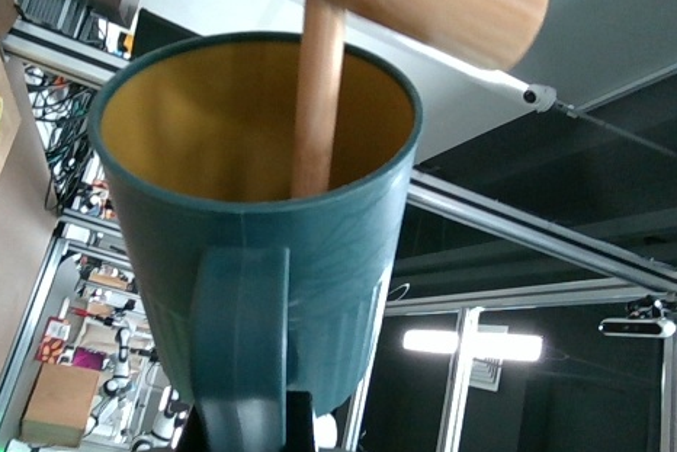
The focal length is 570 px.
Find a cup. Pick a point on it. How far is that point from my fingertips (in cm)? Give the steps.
Where the fingertips would meet: at (252, 422), depth ≈ 16.4 cm
Cup: at (262, 284), depth ≈ 9.9 cm
Forward = object depth - fingertip depth = 9.9 - 16.4 = -6.5 cm
Right of the fingertips ≈ 0.6 cm
Down from the fingertips ≈ -4.9 cm
Total distance = √(forward² + right² + down²) = √((-6.5)² + 0.6² + (-4.9)²) = 8.2 cm
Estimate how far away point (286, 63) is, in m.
0.149
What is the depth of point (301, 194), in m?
0.135
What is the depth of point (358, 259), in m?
0.115
